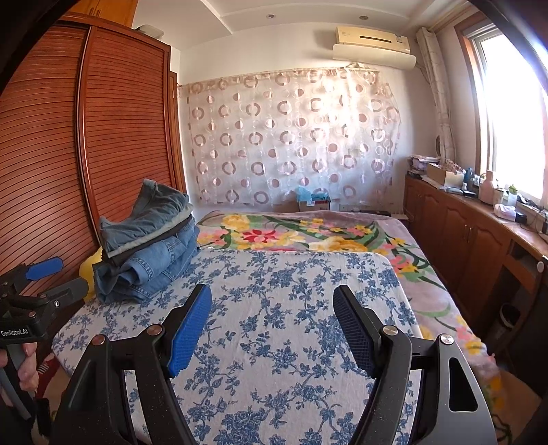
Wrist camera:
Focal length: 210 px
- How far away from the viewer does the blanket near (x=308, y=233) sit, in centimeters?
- 128.1 cm.
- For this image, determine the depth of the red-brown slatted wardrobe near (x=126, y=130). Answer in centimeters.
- 80.3 cm.
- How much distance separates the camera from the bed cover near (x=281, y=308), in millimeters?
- 386 mm.
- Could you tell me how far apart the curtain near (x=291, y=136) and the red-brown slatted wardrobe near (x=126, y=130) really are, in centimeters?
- 159.3 cm.
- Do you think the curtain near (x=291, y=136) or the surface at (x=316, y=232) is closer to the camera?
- The surface at (x=316, y=232).
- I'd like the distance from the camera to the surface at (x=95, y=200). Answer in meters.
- 0.672 m.
